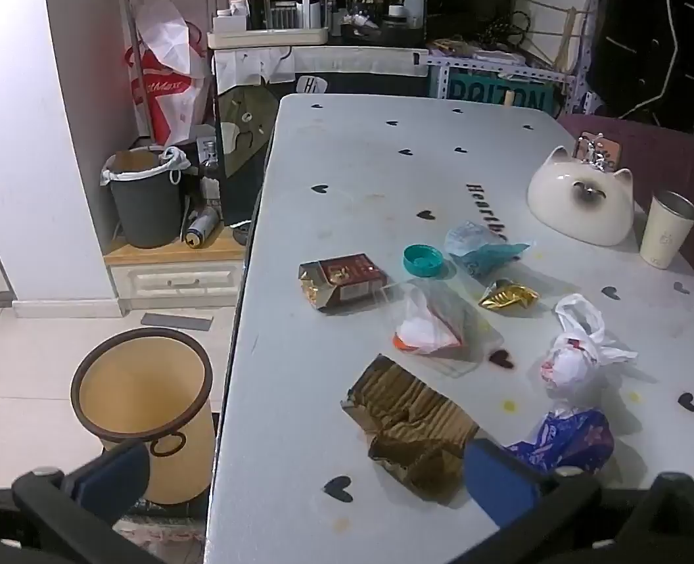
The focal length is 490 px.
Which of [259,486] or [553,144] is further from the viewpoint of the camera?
[553,144]

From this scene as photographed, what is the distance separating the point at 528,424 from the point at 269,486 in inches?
9.57

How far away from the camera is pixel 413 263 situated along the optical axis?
0.591 m

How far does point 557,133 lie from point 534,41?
50.4 centimetres

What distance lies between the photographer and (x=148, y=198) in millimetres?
1367

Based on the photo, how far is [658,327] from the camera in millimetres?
541

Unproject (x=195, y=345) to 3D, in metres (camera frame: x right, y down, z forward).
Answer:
(-0.257, 0.106, 0.802)

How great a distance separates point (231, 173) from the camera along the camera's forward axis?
1.417 metres

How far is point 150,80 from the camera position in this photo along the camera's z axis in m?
1.382

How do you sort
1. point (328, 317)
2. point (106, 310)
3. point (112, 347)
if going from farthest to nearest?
point (106, 310) > point (112, 347) > point (328, 317)

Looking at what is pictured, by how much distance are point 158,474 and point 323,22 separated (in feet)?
3.788

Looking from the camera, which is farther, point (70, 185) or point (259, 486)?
point (70, 185)

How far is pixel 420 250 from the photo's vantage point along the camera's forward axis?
2.018 feet

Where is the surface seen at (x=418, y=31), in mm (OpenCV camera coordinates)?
(205, -690, 1216)

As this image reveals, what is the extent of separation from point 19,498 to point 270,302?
47.9 cm

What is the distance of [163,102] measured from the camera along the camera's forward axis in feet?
4.563

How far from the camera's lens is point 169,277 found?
1508mm

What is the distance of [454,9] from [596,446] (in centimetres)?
142.4

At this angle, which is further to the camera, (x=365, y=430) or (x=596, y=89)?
(x=596, y=89)

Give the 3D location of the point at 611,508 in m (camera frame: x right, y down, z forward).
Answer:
(0.049, 0.040, 0.073)

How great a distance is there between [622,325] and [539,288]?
4.63 inches

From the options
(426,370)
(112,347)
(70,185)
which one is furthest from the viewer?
(70,185)

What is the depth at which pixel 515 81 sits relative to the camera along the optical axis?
4.036 ft
